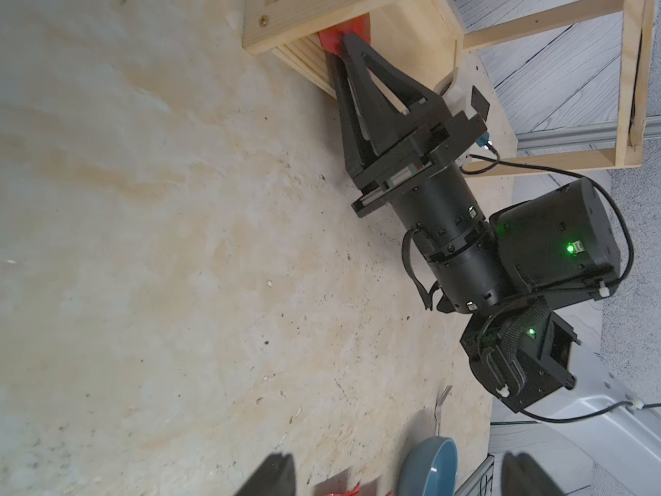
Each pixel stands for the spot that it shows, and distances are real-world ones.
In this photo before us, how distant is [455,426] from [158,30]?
603 mm

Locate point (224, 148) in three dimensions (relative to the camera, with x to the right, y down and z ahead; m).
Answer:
(-0.062, -0.056, 0.233)

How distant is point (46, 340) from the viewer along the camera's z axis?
0.571ft

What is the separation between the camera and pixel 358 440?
13.76 inches

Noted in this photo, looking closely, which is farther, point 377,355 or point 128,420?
point 377,355

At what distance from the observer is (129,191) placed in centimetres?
19.6

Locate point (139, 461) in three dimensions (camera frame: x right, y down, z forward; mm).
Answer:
(-99, 106, 202)

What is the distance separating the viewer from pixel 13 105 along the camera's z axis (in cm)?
16.6

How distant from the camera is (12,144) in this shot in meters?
0.166

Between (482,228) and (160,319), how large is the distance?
20.6cm

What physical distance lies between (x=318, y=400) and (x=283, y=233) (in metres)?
0.139

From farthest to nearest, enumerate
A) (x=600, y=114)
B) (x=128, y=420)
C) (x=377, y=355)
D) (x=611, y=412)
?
1. (x=600, y=114)
2. (x=377, y=355)
3. (x=611, y=412)
4. (x=128, y=420)

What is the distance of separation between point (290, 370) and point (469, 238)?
0.166 m

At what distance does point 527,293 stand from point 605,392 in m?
0.101

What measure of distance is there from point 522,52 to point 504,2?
0.376 ft

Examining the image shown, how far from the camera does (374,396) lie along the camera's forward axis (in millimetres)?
369

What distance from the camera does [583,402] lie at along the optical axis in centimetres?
22.9

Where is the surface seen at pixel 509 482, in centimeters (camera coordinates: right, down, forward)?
(4.0, 4.9, 7.1)

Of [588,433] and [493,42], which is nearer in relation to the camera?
[588,433]

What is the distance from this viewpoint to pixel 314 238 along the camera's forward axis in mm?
294

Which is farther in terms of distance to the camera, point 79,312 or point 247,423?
point 247,423

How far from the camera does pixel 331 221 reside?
309mm

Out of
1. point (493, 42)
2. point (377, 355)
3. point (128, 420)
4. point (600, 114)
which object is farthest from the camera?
point (600, 114)
